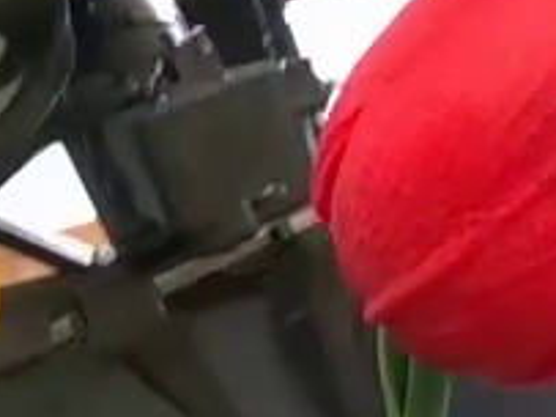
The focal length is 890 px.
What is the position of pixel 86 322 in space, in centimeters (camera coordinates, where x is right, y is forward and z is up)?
(-6.0, 28.5, -3.7)

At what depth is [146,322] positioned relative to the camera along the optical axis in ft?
0.94

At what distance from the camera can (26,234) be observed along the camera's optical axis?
0.72m

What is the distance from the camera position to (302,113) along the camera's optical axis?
26.2cm

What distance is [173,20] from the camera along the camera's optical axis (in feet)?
0.98

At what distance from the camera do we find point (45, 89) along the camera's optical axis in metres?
0.27

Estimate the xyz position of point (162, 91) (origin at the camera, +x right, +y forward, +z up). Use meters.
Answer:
(-0.033, 0.273, 0.034)

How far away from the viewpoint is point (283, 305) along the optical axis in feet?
2.44

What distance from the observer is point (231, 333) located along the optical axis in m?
0.72

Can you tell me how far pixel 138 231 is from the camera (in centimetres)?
27.9

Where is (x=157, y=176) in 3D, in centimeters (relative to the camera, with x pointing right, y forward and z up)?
(-3.4, 26.0, 0.8)

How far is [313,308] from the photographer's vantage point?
2.396 ft
